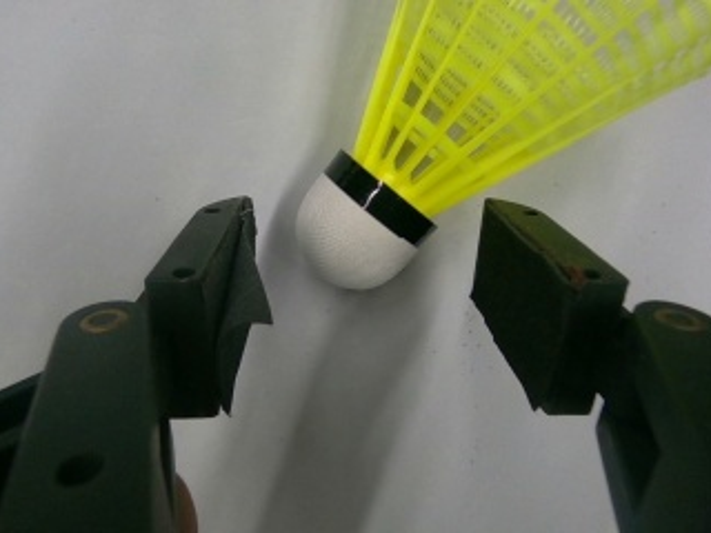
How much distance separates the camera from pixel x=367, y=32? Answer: ~4.6 in
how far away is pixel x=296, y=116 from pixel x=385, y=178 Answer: ~1.3 in
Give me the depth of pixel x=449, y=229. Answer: ~4.8 in
